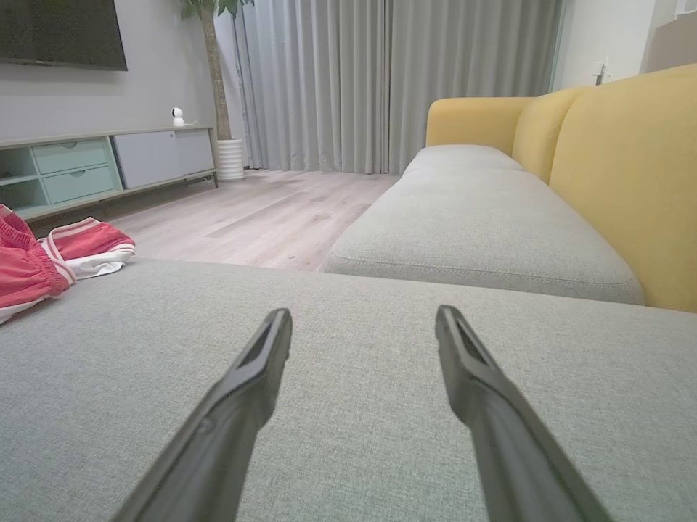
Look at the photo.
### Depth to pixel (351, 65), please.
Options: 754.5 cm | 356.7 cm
356.7 cm

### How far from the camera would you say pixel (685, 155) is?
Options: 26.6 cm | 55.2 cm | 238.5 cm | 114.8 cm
55.2 cm

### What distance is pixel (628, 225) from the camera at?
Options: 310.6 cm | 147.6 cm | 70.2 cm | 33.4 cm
70.2 cm

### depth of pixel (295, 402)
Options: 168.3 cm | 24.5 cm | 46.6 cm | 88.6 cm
24.5 cm

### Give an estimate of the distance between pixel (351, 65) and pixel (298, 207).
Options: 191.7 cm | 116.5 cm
191.7 cm

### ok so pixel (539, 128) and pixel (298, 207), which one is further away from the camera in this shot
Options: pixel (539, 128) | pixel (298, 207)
pixel (298, 207)

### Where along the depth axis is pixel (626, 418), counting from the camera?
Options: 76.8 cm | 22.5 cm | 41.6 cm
22.5 cm

